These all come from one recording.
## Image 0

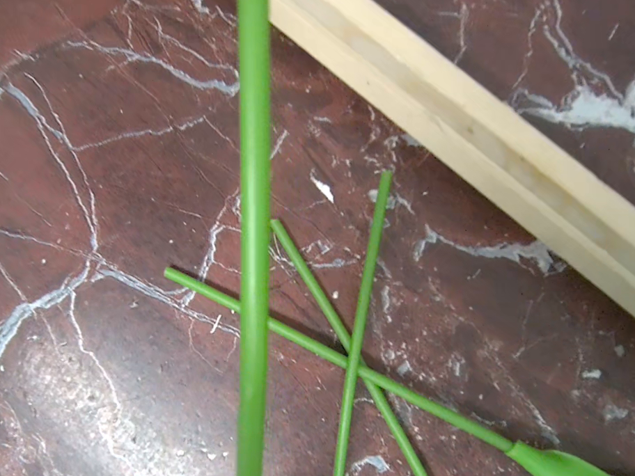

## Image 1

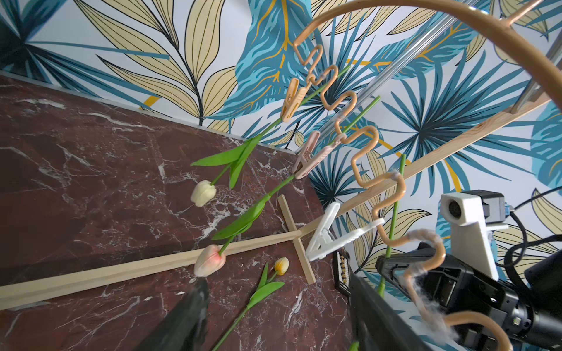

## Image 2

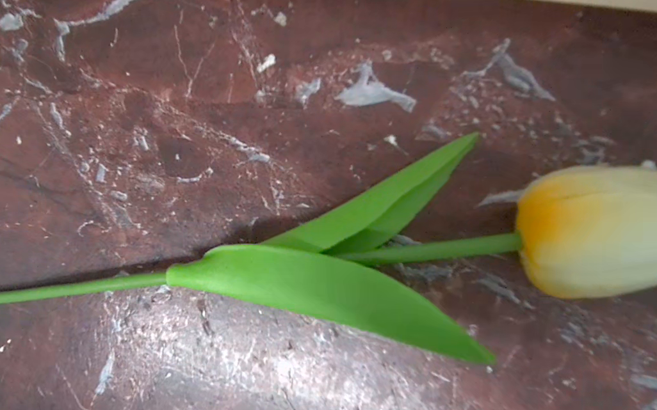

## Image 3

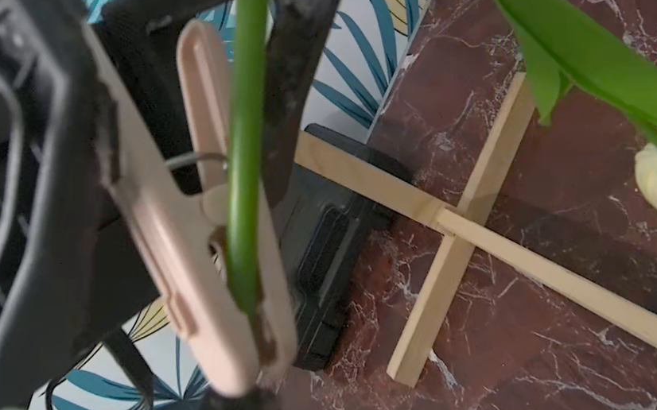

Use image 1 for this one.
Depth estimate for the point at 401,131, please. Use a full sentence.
The point at 401,131 sits 749 mm from the camera.

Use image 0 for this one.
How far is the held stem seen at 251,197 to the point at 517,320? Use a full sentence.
Taking depth into account, the held stem seen at 251,197 and the point at 517,320 are 190 mm apart.

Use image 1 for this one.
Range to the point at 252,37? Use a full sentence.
Along the camera's viewing axis, the point at 252,37 is 494 mm out.

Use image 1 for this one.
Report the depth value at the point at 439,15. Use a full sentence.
The picture puts the point at 439,15 at a depth of 666 mm.

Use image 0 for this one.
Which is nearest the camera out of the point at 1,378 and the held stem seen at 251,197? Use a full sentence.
Checking the point at 1,378 against the held stem seen at 251,197, the one with less depth is the held stem seen at 251,197.

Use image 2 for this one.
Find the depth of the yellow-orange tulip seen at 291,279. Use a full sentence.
The estimated depth of the yellow-orange tulip seen at 291,279 from the camera is 146 mm.

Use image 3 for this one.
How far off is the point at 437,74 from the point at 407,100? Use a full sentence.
The point at 407,100 and the point at 437,74 sit about 49 mm from each other.

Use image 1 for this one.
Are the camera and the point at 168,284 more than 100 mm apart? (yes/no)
Yes

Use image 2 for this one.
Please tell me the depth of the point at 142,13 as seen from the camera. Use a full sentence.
The distance between the lens and the point at 142,13 is 163 mm.

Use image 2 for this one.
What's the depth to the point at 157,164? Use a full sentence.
The camera is separated from the point at 157,164 by 167 mm.

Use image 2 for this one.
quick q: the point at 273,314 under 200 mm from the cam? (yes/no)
Yes

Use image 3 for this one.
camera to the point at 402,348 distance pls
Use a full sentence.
The depth of the point at 402,348 is 506 mm.

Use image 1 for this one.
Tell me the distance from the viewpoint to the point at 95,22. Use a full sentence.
By my estimate, the point at 95,22 is 359 mm from the camera.

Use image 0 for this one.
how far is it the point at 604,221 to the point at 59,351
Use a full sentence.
As the crow flies, the point at 604,221 to the point at 59,351 is 239 mm.

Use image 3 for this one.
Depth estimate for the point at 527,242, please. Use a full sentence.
The distance from the camera to the point at 527,242 is 469 mm.

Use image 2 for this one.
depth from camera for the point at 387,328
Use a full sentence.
Measured from the camera, the point at 387,328 is 137 mm away.

